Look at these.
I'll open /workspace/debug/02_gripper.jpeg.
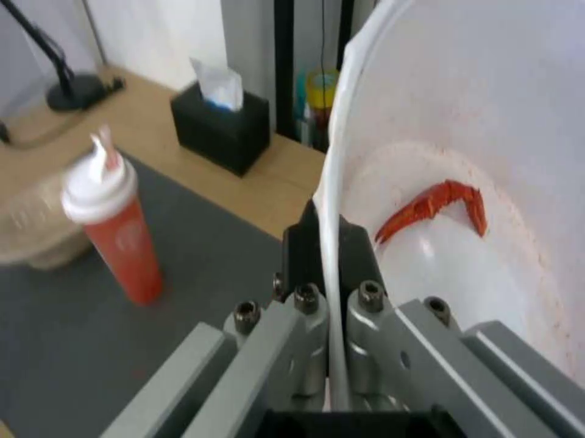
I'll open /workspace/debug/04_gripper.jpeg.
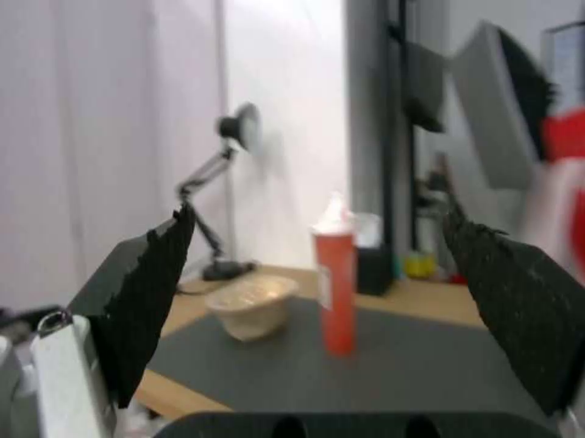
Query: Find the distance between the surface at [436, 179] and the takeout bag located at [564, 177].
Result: Roughly 2.294 metres in a straight line.
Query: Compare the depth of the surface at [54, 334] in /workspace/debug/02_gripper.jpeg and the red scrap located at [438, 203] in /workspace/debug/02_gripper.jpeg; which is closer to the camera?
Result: The closer one is the red scrap located at [438, 203] in /workspace/debug/02_gripper.jpeg.
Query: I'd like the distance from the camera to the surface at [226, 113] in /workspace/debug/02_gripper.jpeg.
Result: Close to 0.678 metres.
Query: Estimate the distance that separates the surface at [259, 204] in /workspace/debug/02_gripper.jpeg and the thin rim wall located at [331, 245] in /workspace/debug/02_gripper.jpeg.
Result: Somewhere around 0.553 metres.
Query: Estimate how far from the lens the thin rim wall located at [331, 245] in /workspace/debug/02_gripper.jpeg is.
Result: About 0.107 metres from the camera.
